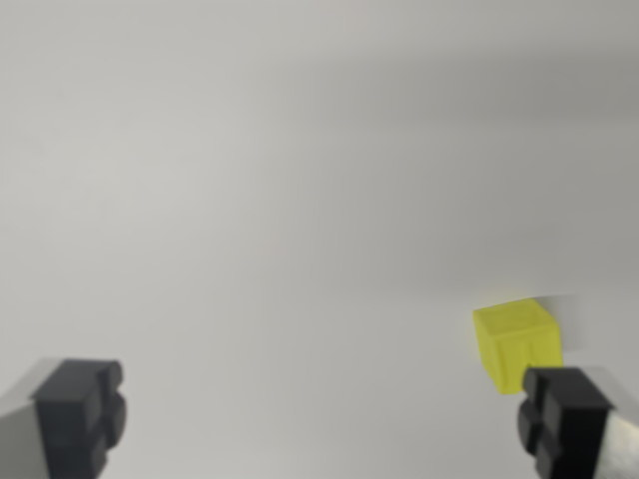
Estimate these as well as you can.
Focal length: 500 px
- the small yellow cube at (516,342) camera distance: 16.1 in.
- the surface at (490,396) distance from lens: 18.8 in.
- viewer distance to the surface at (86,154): 16.4 in.
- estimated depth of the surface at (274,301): 17.8 in.
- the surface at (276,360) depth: 18.4 in.
